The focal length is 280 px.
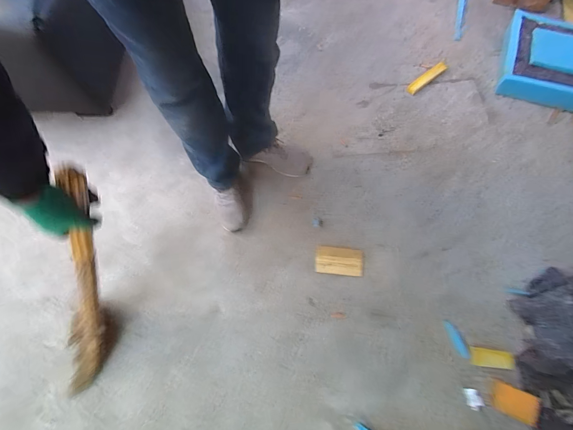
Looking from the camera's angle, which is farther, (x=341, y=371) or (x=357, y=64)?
(x=357, y=64)

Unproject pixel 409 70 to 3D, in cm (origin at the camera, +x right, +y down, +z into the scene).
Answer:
(50.4, -58.9, 115.5)

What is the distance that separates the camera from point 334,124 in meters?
1.087

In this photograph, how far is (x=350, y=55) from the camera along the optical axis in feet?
3.944

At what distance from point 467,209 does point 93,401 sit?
48.30 inches

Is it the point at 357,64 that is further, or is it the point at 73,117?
the point at 357,64

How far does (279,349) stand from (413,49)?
1.284 meters

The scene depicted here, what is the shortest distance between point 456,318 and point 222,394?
67.4cm

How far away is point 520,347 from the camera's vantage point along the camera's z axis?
739 mm

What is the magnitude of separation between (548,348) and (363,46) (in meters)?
1.204

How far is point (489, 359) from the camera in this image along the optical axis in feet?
2.331

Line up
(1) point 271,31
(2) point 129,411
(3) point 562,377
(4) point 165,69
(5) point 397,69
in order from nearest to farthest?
(4) point 165,69
(1) point 271,31
(3) point 562,377
(2) point 129,411
(5) point 397,69

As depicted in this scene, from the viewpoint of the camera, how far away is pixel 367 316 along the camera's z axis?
2.661 feet

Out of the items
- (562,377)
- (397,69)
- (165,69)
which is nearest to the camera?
(165,69)

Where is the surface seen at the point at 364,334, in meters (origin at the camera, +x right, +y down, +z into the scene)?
(0.218, 0.335, 0.793)

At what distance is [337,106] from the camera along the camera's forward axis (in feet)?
3.697

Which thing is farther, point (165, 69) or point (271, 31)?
point (271, 31)

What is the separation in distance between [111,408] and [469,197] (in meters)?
1.229

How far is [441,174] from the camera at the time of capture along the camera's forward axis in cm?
98.4

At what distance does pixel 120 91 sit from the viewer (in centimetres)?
105.4

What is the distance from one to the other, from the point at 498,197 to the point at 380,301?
0.534 meters

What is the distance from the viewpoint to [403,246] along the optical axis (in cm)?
89.4

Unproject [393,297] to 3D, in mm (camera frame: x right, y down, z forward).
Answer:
(316, 244, 834)
